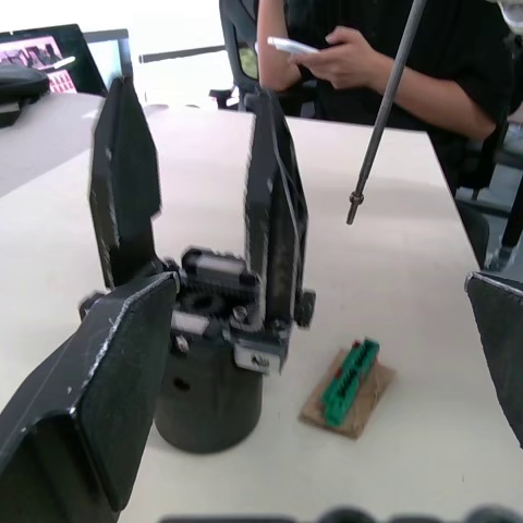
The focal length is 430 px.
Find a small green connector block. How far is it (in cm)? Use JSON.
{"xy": [339, 394], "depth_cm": 19.5}
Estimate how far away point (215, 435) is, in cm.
16.9
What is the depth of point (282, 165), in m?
0.12
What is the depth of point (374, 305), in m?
0.26
